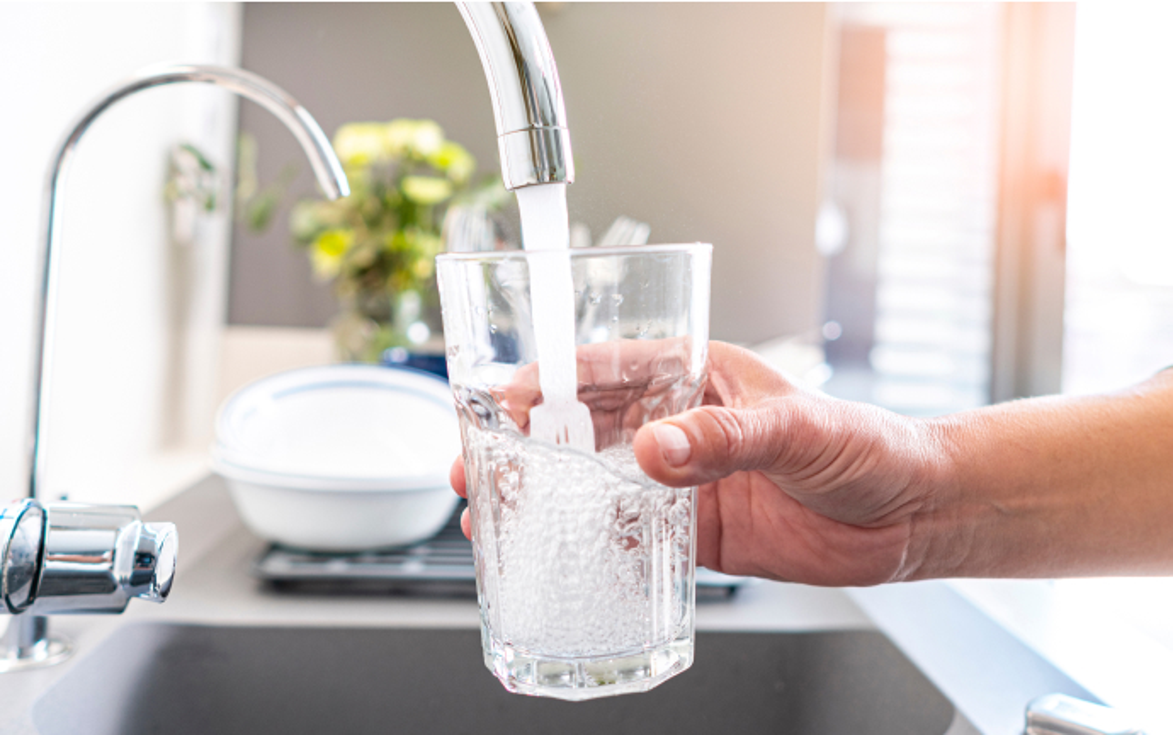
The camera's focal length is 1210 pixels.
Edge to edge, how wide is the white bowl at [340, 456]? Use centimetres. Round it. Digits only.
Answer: 16
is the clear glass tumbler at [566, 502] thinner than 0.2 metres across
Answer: yes
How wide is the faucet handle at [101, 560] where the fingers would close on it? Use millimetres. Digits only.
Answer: 49
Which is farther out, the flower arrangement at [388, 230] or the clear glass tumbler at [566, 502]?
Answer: flower arrangement
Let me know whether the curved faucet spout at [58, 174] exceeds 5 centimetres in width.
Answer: yes
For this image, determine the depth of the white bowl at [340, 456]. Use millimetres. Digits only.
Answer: 838
